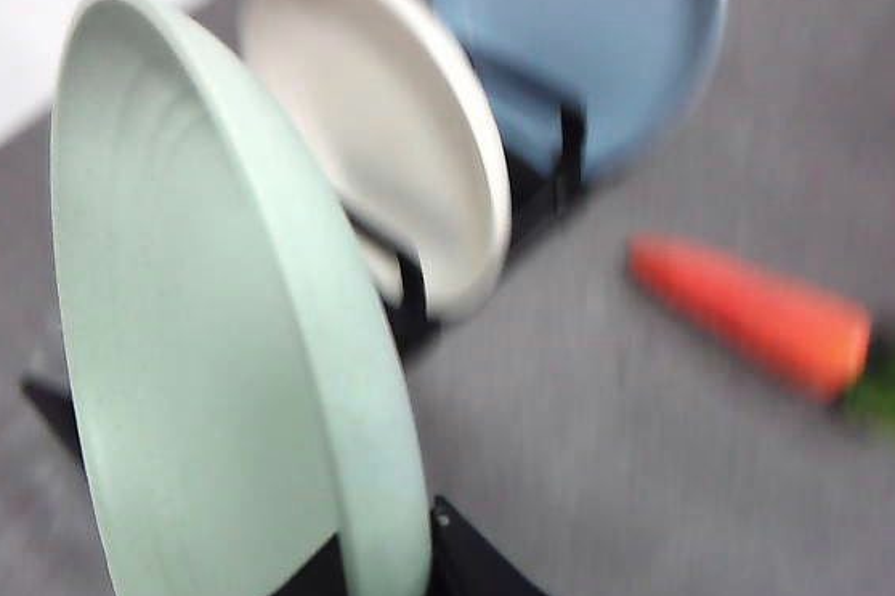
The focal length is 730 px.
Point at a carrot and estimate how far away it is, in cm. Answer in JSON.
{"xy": [802, 332], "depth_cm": 37.9}
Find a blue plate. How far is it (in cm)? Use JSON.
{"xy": [627, 53], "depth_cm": 42.7}
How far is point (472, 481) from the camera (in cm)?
40.6
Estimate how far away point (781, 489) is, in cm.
37.2
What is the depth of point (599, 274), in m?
0.454
